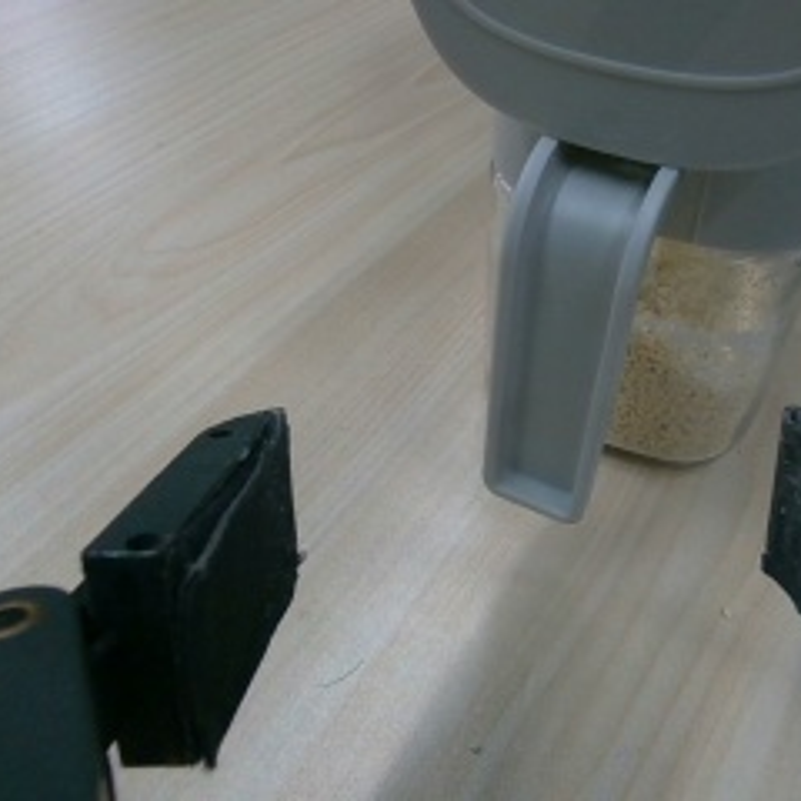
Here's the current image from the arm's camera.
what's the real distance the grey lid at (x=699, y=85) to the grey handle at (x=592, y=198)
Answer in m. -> ~0.023 metres
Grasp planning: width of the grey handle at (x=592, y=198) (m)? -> ~0.021 metres
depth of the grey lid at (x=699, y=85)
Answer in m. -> ~0.096 metres
